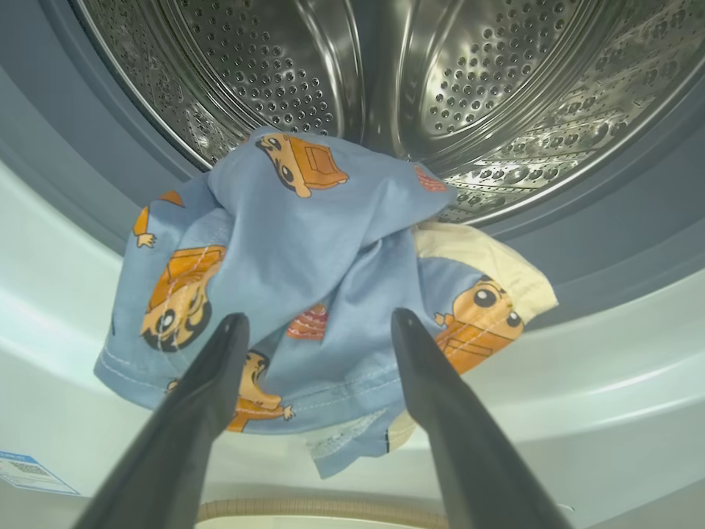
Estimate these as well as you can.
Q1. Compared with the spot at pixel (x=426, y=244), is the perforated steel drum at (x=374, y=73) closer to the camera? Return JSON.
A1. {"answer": false}

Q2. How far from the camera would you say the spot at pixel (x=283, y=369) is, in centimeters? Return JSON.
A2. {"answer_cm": 14.7}

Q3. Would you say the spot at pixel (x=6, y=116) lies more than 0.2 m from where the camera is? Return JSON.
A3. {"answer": false}

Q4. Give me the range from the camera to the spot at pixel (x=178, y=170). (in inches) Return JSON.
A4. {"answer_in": 6.9}

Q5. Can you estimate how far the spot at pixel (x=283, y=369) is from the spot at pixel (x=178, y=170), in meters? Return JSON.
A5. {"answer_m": 0.111}

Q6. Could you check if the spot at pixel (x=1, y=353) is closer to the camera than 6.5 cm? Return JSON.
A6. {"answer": false}

